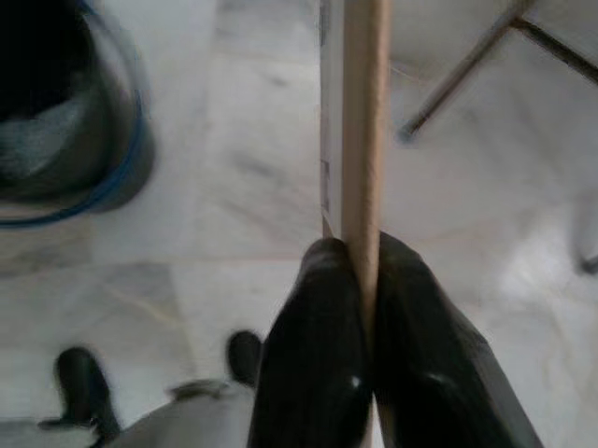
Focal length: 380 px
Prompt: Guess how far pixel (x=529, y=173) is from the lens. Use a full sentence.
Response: The distance from the camera to pixel (x=529, y=173) is 79.3 cm.

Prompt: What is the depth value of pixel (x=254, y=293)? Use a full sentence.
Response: The camera is separated from pixel (x=254, y=293) by 64.5 cm.

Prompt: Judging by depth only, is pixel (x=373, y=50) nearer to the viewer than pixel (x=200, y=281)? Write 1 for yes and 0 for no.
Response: 1

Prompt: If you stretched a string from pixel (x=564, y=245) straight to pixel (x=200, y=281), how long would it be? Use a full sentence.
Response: Pixel (x=564, y=245) and pixel (x=200, y=281) are 67.7 cm apart.

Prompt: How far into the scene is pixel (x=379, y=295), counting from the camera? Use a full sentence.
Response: Pixel (x=379, y=295) has a depth from the camera of 6.8 cm.

